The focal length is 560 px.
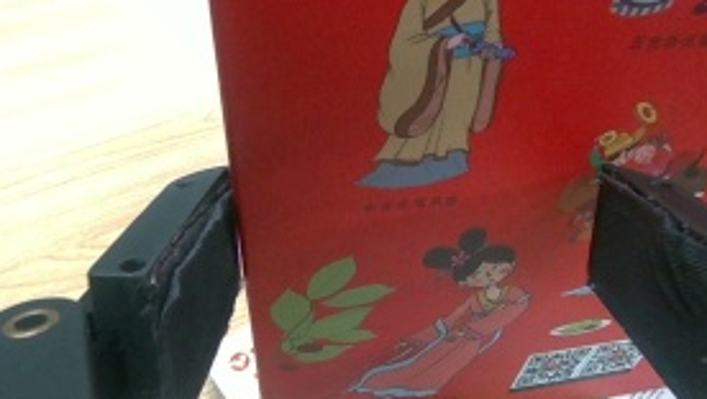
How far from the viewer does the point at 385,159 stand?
85mm

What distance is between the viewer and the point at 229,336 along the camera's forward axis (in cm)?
20.8

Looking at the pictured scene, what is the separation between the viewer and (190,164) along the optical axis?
267 millimetres

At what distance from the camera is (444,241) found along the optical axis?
100 mm

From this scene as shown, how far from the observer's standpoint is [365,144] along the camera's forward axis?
0.08 meters

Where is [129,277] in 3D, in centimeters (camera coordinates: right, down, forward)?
(-2.7, 0.9, 6.6)

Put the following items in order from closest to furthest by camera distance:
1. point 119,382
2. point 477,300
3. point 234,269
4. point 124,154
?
1. point 119,382
2. point 234,269
3. point 477,300
4. point 124,154

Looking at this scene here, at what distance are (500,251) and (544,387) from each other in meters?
0.09

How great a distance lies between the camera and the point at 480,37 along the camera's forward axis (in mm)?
74

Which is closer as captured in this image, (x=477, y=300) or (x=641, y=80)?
(x=641, y=80)

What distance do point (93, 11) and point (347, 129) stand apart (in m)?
0.33

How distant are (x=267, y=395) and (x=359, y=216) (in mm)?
70

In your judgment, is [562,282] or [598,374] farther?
[598,374]

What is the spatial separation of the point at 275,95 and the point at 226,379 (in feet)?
0.46

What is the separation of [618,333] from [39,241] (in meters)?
0.22

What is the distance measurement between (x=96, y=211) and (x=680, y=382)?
0.23m

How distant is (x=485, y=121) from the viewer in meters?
0.08

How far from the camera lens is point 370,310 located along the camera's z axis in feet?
0.38

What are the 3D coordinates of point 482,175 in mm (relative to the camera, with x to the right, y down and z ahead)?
(21, -4, 91)

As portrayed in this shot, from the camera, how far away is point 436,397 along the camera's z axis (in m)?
0.17

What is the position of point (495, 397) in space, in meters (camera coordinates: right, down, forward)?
(0.044, 0.061, 0.173)

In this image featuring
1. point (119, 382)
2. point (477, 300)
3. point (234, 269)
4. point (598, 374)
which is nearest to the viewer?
point (119, 382)

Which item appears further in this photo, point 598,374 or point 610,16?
point 598,374
